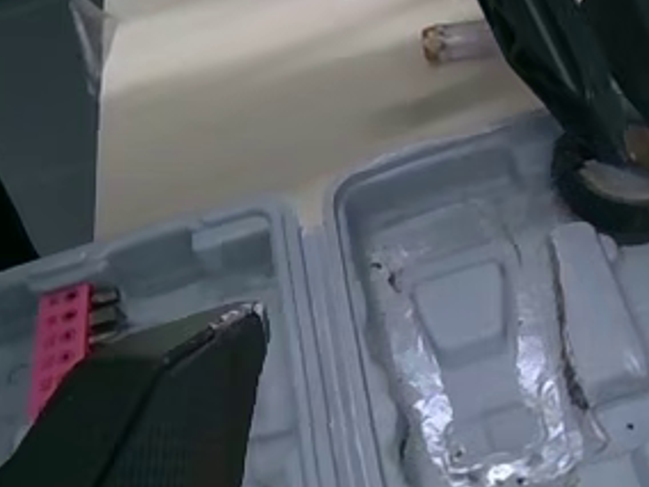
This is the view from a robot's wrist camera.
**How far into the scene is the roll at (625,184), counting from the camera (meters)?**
0.244 meters

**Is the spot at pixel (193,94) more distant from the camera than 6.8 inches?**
yes

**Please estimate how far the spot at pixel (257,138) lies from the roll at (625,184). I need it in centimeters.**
14.4 centimeters

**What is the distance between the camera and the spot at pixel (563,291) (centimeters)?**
24.3 centimeters

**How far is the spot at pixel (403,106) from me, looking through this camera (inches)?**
12.8 inches

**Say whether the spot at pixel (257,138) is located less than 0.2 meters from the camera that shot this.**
no

